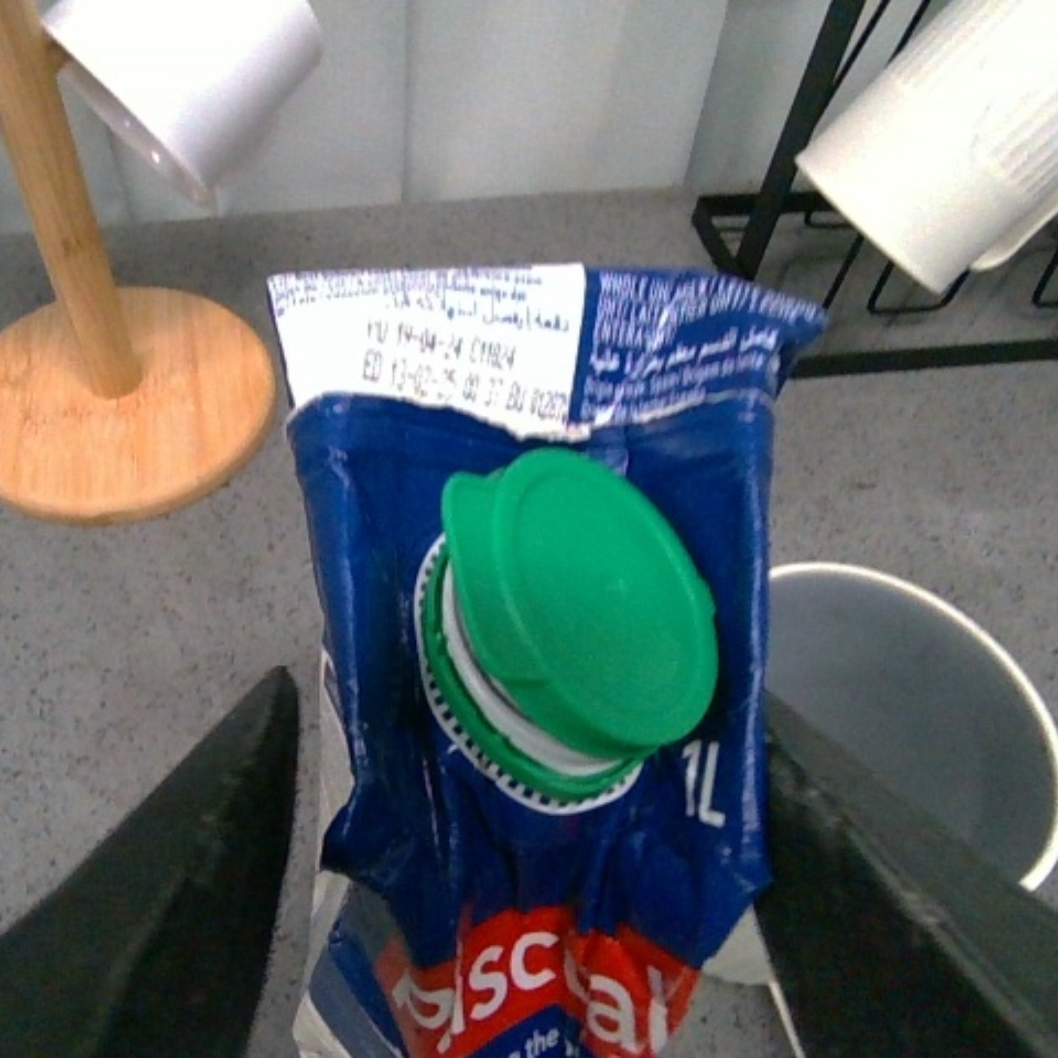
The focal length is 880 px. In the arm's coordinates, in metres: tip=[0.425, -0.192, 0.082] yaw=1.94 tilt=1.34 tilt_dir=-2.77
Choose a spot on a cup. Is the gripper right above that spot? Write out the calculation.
Cup: pixel (988, 126)
Going straight down, the gripper lands at: (506, 702)
Error right in the image ≈ 0.186 m
Error up in the image ≈ 0.257 m
Image right, in the arm's axes = (cos(yaw), sin(yaw)) = (cos(1.94), sin(1.94)) = (-0.361, 0.933)
Image up, in the arm's axes = (-sin(yaw), cos(yaw)) = (-0.933, -0.361)
Move = error right * image right + error up * image up = 0.186 * (-0.361, 0.933) + 0.257 * (-0.933, -0.361) = (-0.307, 0.081) m
New position = tip + move = (0.425, -0.192) + (-0.307, 0.081) = (0.118, -0.111) m
Distance to move = sqrt((-0.307)^2 + 0.081^2) = 0.318 m
Lined up (within 0.02 m)? 0.318 >= 0.02, so no
